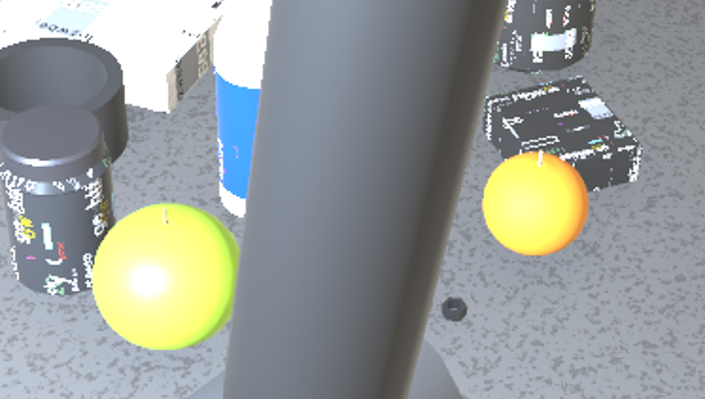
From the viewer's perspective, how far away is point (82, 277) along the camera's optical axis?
2.919ft

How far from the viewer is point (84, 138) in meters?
0.854

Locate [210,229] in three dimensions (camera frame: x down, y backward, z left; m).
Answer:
(0.016, -0.841, 0.076)

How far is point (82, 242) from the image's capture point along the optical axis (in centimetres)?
87.5

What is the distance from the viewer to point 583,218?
2.981ft

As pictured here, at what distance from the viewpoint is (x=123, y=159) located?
1002 millimetres

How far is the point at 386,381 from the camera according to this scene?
577 millimetres

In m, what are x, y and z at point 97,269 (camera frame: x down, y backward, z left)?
(0.037, -0.841, 0.136)

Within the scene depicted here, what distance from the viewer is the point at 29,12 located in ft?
3.527

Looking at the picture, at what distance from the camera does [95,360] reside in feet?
2.828
